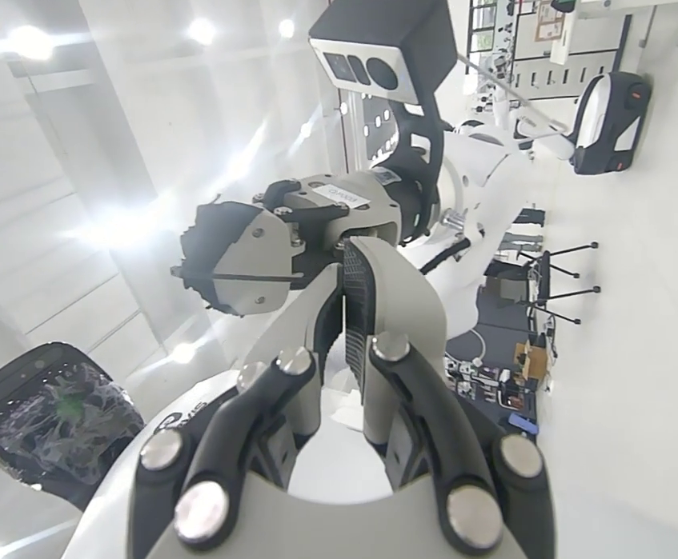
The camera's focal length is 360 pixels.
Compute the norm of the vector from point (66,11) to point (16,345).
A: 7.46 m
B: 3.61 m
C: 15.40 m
B
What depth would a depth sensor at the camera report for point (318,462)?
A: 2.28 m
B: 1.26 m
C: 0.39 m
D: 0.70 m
C
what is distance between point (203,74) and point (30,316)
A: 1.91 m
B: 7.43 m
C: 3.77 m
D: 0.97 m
C
